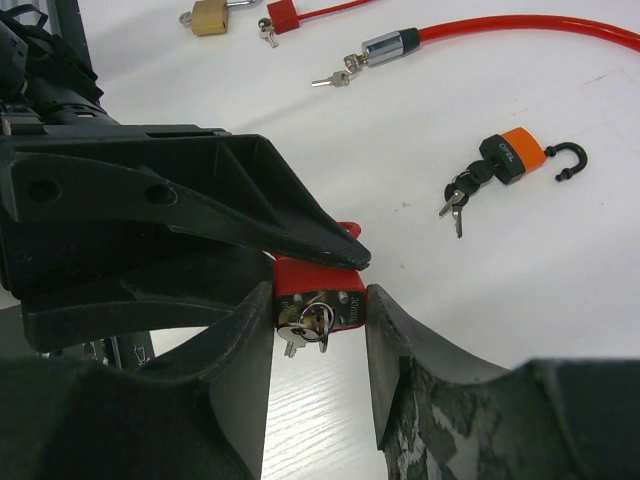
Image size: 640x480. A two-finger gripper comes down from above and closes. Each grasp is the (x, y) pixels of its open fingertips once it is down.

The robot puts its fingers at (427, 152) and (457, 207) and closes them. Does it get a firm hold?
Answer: No

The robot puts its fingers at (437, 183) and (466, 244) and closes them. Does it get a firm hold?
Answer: No

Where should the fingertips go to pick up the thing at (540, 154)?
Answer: [[466, 142], [500, 197]]

